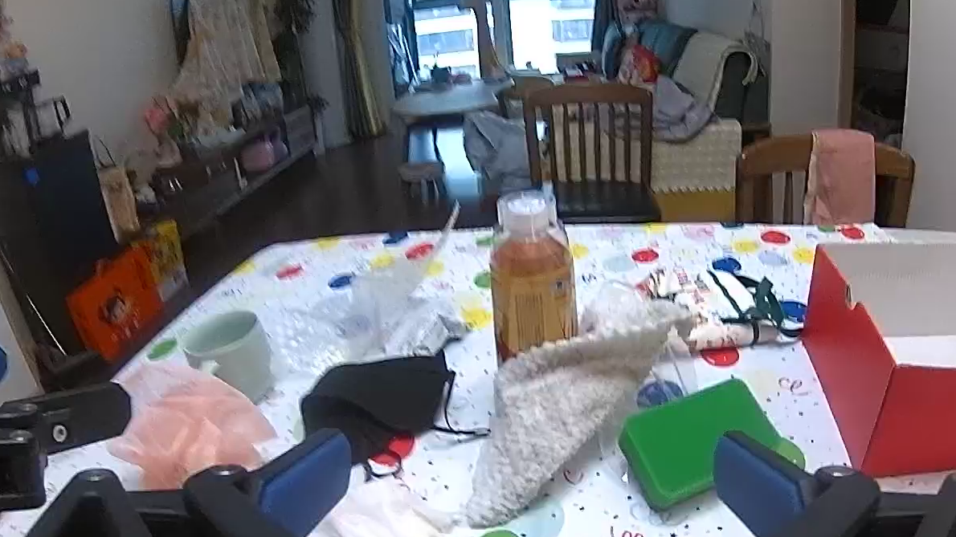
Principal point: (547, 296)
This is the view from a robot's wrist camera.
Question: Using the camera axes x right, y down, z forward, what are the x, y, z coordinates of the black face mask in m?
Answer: [-0.135, 0.085, 0.500]

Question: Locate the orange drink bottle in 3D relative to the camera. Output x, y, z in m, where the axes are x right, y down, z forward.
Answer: [-0.002, -0.013, 0.430]

